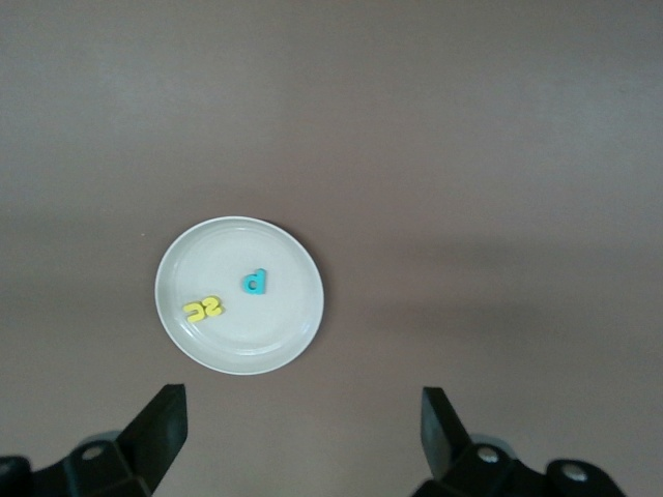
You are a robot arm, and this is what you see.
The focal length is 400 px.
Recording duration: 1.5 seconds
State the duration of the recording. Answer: 1.5 seconds
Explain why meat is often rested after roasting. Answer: Resting lets the juices settle back through the meat so it stays moist when cut.
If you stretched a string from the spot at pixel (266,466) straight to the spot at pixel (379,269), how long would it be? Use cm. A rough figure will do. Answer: 32 centimetres
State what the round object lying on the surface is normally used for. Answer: It is normally used for serving and eating food.
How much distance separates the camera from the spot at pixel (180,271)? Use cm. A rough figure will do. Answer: 48 centimetres
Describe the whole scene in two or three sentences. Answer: A round white plate sits on a plain greyish-brown surface, holding a few small blue and yellow pieces shaped like letters or numbers. Two black gripper fingers reach in from the bottom corners of the view.
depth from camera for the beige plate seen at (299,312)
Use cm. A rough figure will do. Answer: 50 centimetres
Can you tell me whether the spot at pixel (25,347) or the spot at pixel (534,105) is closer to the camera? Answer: the spot at pixel (534,105)
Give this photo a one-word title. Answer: Characters
